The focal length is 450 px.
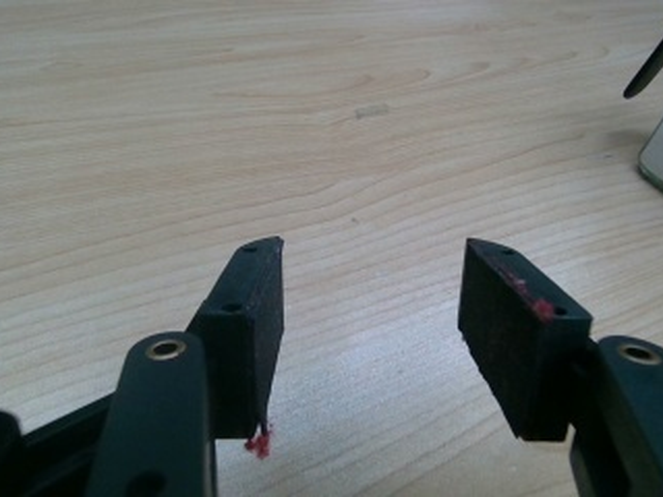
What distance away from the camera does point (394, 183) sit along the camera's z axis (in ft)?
0.688

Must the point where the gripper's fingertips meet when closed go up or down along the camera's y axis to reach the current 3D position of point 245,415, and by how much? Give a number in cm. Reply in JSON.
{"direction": "down", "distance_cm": 2.2}

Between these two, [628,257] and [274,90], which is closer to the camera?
[628,257]

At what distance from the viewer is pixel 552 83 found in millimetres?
299

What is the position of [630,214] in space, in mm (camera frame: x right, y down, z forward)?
(140, -16, 209)

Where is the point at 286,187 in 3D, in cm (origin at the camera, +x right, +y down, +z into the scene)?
(-2.0, -2.7, 20.1)

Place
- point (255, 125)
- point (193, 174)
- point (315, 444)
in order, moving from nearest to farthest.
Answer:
point (315, 444) → point (193, 174) → point (255, 125)

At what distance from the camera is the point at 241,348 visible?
0.073 m

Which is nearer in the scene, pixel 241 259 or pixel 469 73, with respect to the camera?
pixel 241 259

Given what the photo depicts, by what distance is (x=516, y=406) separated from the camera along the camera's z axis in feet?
0.253

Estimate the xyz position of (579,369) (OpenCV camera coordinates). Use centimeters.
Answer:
(3.8, 1.9, 6.9)

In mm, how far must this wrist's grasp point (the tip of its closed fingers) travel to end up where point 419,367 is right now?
48

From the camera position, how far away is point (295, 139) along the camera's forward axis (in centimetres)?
22.7

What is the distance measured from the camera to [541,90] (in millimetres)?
291

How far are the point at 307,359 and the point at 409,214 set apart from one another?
3.33 inches

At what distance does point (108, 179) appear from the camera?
194 millimetres

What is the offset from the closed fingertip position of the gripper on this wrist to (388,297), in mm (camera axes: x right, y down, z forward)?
(11, 11, 50)

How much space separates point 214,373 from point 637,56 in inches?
16.12

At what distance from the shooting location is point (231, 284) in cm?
8.0

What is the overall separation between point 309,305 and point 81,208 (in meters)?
0.103

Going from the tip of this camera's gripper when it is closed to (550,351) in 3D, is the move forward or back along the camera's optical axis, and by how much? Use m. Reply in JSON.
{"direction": "back", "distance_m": 0.042}

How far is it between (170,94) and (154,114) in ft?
0.074

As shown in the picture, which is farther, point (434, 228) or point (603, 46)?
point (603, 46)

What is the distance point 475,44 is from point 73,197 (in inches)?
11.56

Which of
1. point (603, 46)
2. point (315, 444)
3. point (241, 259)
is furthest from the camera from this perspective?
point (603, 46)

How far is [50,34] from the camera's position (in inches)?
11.21

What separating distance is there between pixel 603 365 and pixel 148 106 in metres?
0.238
